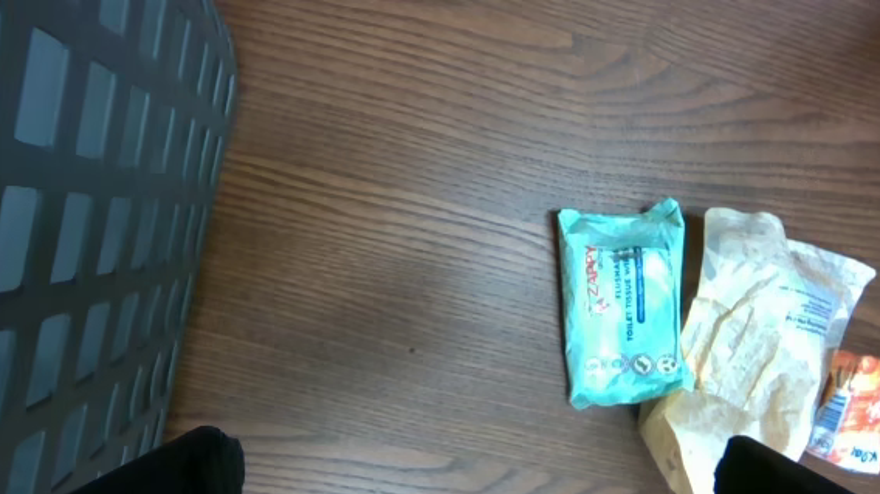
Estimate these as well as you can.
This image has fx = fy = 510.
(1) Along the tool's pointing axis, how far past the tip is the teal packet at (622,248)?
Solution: 21.3 cm ahead.
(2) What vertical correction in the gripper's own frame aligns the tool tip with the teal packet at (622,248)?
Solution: It's 4.5 cm down in the gripper's frame.
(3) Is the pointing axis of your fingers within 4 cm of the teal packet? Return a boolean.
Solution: False
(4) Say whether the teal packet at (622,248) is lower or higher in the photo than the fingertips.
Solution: The teal packet at (622,248) is higher in the photo.
